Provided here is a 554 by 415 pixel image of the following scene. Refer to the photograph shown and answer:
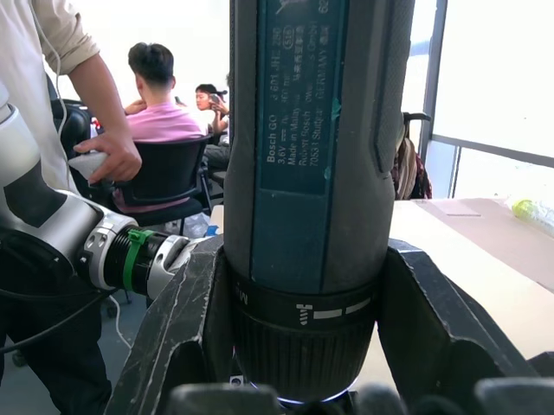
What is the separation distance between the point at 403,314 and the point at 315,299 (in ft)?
0.062

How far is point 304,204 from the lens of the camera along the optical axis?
6.5 cm

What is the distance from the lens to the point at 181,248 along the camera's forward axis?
290 millimetres

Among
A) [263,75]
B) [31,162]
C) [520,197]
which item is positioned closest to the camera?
[263,75]

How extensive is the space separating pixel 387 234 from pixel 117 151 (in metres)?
0.660

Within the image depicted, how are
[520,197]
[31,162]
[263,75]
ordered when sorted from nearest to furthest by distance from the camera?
[263,75] < [31,162] < [520,197]

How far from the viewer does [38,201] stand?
0.868 feet

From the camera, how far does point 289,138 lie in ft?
0.205

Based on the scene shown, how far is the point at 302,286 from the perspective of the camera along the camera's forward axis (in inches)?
2.74

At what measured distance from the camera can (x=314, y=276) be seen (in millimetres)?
69

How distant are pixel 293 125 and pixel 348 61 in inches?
0.56

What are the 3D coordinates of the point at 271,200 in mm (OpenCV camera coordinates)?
(-1, -1, 66)

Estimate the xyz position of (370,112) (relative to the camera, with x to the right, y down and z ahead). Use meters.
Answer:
(0.017, -0.016, 0.061)

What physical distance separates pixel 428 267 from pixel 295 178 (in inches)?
1.34

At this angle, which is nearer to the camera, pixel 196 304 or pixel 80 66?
pixel 196 304

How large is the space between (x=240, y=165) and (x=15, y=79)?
63.5 centimetres

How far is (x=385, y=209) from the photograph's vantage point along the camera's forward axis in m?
0.070

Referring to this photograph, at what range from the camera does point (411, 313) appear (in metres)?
0.067

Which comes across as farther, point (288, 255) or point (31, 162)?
point (31, 162)

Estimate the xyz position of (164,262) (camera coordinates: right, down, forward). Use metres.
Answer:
(-0.092, 0.048, 0.275)

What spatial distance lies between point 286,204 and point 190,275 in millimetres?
25

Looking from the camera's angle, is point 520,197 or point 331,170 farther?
point 520,197

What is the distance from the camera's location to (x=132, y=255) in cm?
28.3
